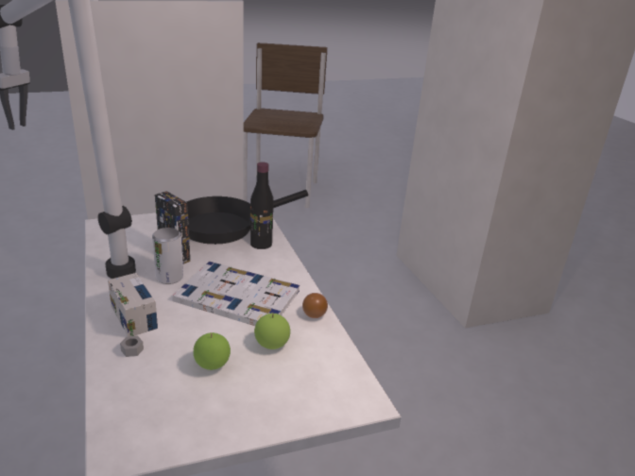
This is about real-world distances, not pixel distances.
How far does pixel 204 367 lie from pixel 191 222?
2.080 ft

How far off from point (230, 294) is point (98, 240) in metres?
0.458

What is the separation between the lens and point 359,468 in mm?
1712

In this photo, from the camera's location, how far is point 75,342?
2112mm

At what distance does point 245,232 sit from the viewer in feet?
4.969

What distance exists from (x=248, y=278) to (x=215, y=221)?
13.21 inches

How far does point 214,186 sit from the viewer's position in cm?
199.3

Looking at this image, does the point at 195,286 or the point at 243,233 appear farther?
the point at 243,233

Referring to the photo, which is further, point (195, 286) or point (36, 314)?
point (36, 314)

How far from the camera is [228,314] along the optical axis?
120.5cm

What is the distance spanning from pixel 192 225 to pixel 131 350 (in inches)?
22.08

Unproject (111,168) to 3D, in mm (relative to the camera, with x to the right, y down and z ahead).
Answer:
(-453, -153, 1200)

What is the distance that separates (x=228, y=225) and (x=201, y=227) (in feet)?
0.248

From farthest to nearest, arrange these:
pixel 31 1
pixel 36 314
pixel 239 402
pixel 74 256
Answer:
pixel 74 256, pixel 36 314, pixel 31 1, pixel 239 402

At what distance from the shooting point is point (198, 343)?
1.040m

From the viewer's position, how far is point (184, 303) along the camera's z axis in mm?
1238

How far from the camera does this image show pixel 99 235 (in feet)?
4.890

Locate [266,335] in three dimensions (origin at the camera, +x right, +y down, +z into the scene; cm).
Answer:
(-10.2, 19.2, 109.3)

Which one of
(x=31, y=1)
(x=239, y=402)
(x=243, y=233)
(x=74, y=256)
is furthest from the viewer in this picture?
(x=74, y=256)

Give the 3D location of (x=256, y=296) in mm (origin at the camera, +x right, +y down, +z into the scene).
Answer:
(-139, 132, 1263)

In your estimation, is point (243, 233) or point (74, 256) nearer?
point (243, 233)

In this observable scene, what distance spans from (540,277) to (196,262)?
1.577 metres

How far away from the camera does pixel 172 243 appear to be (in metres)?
1.257
